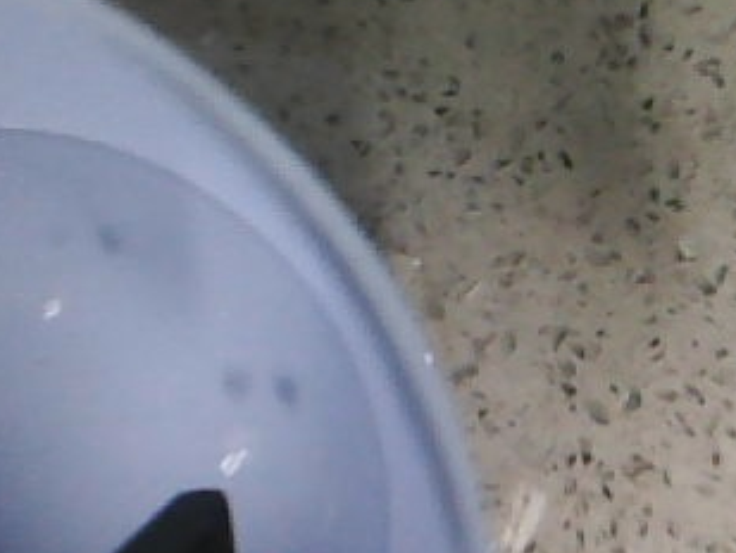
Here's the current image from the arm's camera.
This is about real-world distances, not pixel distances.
**Calculate the distance from the point at <234, 299> to the point at <89, 280>.**
Approximately 0.020 m.

**Range to the point at <234, 299>?**
Approximately 0.171 m.

**How far from the camera would you say the point at <244, 98> is?**
Approximately 0.176 m.

**Work out how far the point at <239, 365> is from the camera's viewpoint.**
Approximately 0.173 m.

**How much distance lies between the point at <248, 67> and the point at <546, 1>, point to point?**
Approximately 0.045 m.

**Between the point at <317, 311> and the point at <244, 98>, what's the distance?**
Approximately 0.034 m.

**the depth at the point at <89, 280>?**
Approximately 0.173 m.

